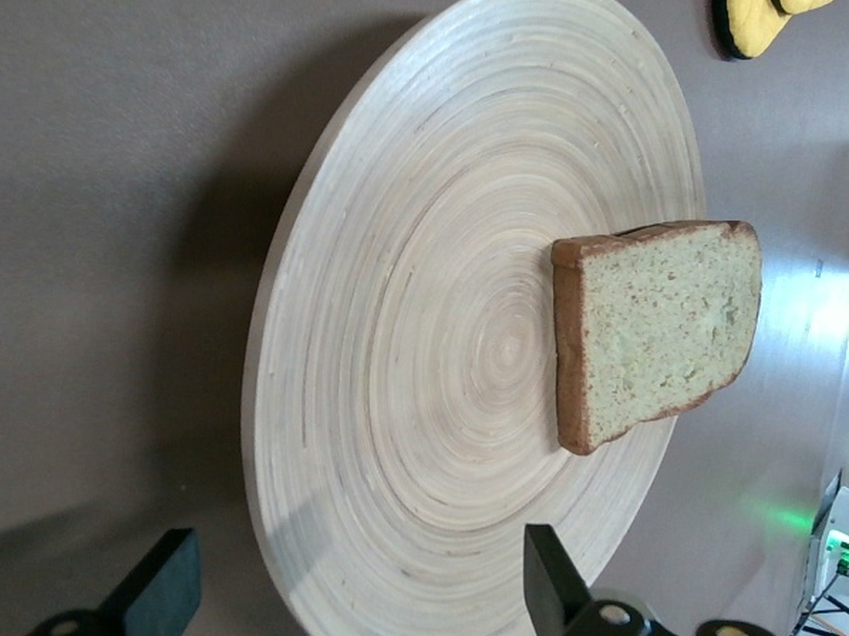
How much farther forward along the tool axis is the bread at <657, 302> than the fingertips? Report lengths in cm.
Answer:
13.5 cm
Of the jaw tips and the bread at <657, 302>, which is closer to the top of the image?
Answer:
the bread at <657, 302>
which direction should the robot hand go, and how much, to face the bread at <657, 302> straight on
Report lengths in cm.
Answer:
14.9 cm right / 6.5 cm up
